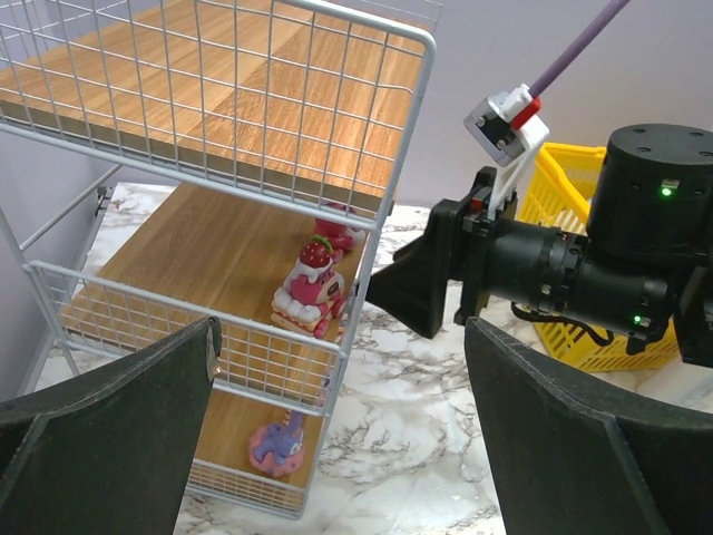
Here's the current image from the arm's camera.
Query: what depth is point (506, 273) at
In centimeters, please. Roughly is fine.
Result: 29
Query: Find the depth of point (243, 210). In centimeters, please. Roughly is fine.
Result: 42
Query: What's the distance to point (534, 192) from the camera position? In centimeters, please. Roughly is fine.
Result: 71
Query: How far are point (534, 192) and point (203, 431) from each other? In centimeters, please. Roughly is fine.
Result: 60
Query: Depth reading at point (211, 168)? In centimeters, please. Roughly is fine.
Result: 19
